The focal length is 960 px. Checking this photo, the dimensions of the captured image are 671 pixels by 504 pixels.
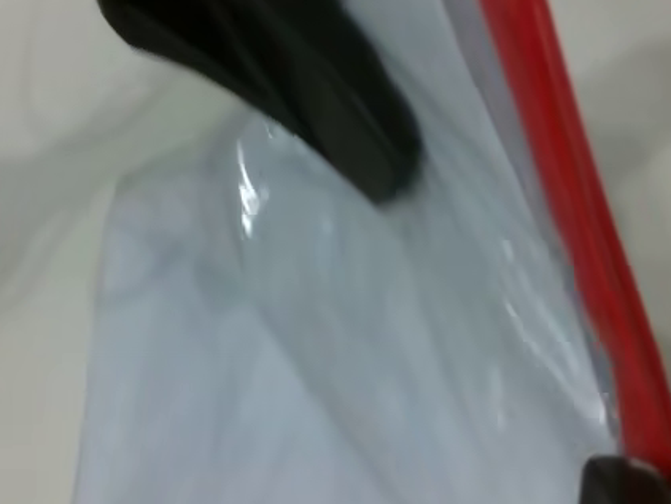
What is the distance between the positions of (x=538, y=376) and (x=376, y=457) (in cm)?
4.8

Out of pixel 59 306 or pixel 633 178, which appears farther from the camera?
pixel 59 306

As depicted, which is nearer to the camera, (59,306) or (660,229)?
(660,229)

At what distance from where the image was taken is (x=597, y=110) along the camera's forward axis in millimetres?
292

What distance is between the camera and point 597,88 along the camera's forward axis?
11.69 inches

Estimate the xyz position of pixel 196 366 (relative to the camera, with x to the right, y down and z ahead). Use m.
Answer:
(-0.044, 0.036, 0.303)

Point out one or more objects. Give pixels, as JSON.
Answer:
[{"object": "red strip", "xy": [565, 153]}]

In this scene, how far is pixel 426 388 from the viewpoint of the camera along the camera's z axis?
263 mm

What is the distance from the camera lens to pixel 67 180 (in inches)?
15.29

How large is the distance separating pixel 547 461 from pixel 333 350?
2.85 inches

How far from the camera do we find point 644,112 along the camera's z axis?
0.933ft

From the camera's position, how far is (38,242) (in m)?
0.38

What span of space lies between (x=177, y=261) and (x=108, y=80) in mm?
118

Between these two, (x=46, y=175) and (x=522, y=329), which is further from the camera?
(x=46, y=175)

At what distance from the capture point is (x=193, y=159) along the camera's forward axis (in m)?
0.35

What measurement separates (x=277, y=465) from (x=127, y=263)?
4.17 inches

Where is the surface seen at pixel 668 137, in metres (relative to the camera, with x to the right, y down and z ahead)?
(0.092, -0.032, 0.277)

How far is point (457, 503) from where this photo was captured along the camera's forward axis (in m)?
0.24
